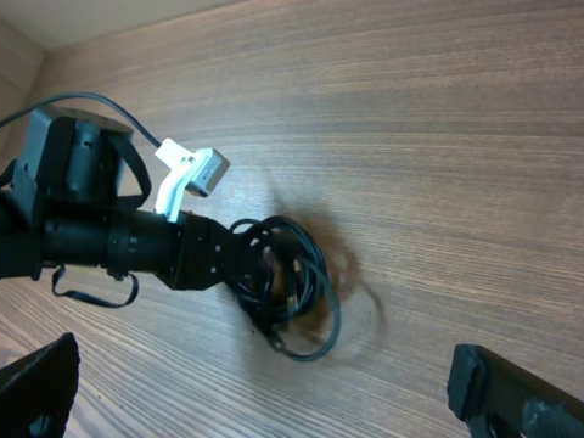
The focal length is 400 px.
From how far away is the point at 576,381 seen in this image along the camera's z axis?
11.20 inches

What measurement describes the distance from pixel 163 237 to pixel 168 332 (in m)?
0.186

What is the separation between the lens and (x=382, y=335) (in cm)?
35.2

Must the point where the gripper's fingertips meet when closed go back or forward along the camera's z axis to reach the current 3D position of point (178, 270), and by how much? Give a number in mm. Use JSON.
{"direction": "forward", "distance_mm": 237}

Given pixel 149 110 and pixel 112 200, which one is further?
pixel 149 110

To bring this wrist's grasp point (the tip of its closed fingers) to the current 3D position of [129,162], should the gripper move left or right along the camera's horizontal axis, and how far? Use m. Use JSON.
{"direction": "left", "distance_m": 0.120}

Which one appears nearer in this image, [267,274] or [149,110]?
[267,274]

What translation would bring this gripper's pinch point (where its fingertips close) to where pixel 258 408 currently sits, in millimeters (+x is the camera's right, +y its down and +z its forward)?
(-27, 149, 286)

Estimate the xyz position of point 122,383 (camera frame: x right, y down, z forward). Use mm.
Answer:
(-207, 201, 468)

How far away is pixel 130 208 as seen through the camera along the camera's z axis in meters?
0.323

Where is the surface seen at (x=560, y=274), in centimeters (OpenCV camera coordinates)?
(20.3, 4.2, 30.9)

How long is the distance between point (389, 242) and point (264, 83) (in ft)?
0.918

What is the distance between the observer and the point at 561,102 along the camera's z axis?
0.348 m

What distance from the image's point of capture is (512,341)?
0.308m

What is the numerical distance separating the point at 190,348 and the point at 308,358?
147 mm

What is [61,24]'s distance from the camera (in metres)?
0.780

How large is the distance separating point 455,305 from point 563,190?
126 mm

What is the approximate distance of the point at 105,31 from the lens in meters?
0.768

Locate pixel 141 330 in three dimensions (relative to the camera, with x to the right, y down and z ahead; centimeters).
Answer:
(-18.8, 13.9, 48.1)

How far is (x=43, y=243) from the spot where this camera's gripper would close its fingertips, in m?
0.254

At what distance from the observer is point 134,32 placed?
0.727 meters

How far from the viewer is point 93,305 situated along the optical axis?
536 mm

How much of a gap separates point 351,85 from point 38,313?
0.568 metres

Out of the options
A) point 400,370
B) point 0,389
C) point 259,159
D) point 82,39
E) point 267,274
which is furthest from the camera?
point 82,39

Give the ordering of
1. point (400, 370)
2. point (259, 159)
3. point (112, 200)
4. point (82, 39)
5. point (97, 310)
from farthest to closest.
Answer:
point (82, 39) → point (97, 310) → point (259, 159) → point (400, 370) → point (112, 200)

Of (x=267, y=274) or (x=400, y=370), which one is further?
(x=267, y=274)

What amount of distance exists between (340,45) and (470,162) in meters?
0.222
